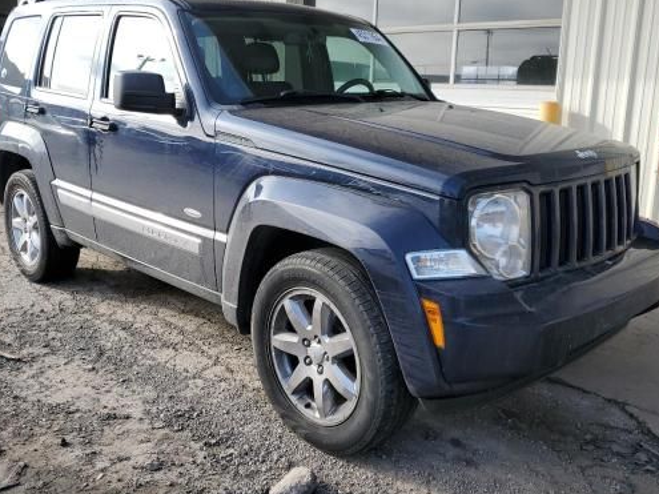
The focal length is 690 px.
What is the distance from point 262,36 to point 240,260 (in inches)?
54.8

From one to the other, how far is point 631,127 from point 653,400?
3.71 metres

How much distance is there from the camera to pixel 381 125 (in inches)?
124

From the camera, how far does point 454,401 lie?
8.56ft

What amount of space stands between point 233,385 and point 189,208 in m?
0.96

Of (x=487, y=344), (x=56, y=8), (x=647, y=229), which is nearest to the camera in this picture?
(x=487, y=344)

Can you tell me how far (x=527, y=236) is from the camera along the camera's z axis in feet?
8.67

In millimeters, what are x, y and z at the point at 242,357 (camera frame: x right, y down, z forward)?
(-501, 639, 4014)

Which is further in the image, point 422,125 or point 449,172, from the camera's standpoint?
point 422,125

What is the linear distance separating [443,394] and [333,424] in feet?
1.99

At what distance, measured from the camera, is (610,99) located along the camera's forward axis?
6.69 metres

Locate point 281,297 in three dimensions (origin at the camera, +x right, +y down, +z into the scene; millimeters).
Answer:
(-212, 223, 3062)

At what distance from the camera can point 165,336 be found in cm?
428

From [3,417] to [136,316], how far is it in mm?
1419

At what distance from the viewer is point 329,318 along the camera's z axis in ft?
9.59

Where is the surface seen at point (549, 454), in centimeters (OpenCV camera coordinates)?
(98, 92, 310)

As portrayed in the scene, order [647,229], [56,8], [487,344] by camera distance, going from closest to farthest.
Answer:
[487,344]
[647,229]
[56,8]

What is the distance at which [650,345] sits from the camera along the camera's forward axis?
14.2 feet

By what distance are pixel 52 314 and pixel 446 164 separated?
10.3ft

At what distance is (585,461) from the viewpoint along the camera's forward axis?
3.05 metres

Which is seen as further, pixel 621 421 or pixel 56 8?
pixel 56 8

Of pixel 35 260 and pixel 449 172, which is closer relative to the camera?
pixel 449 172

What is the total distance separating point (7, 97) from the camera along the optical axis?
5166mm
